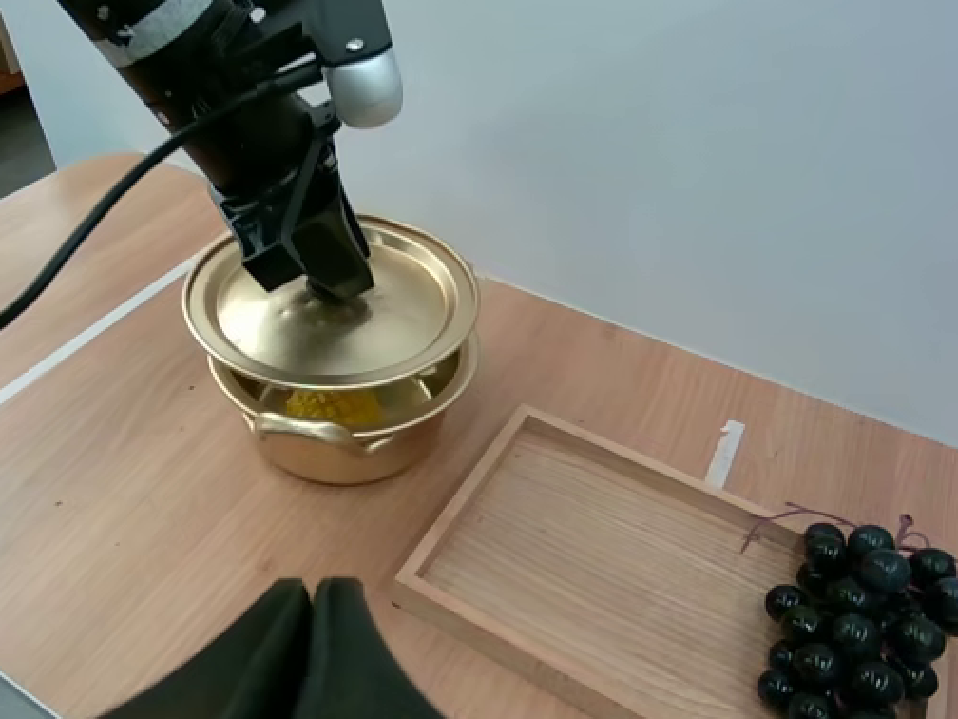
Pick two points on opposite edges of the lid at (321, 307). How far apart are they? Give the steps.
True size ≈ 16.8 cm
Edges: (191, 328), (476, 284)
Size in pixels = √((476 − 191)² + (328 − 284)²) = 288 px
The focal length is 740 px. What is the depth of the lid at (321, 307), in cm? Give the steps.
Depth = focal length × true size / size in pixels = 740 × 16.8 / 288 = 43.2 cm
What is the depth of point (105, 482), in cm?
46.0
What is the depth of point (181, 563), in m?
0.42
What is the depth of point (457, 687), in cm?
37.5
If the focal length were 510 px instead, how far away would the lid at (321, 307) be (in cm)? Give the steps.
Depth = focal length × true size / size in pixels = 510 × 16.8 / 288 = 29.8 cm
